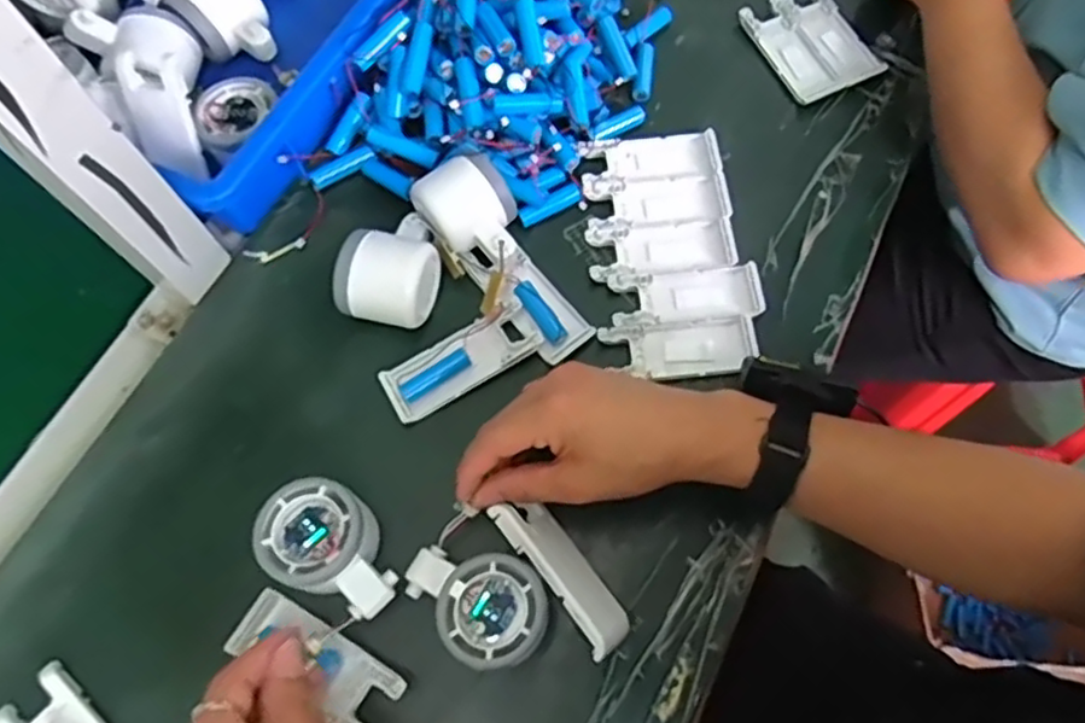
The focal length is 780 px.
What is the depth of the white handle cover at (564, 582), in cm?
45.0
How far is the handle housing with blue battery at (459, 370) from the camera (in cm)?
51.3
